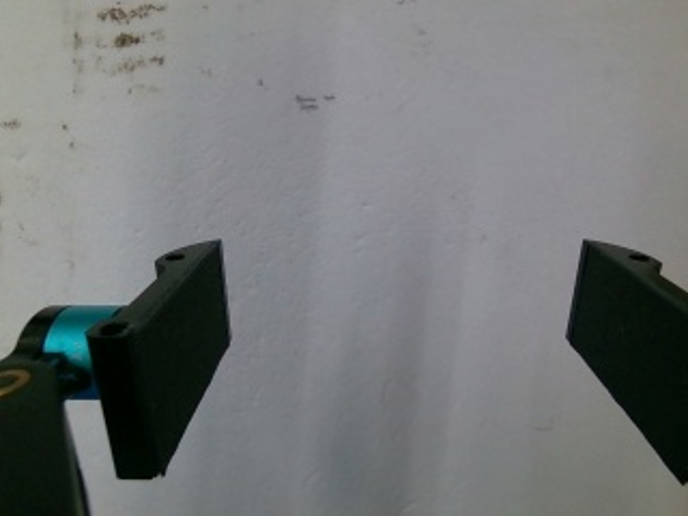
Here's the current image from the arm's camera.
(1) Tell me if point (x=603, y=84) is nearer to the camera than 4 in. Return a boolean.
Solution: False
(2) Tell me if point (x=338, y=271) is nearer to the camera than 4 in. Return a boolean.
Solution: False
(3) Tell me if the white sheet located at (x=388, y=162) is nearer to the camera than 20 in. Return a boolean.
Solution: True
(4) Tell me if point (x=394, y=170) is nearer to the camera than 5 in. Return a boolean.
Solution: False
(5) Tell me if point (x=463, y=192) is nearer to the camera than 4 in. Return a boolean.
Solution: False
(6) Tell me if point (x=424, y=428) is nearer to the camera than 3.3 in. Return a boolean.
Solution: False
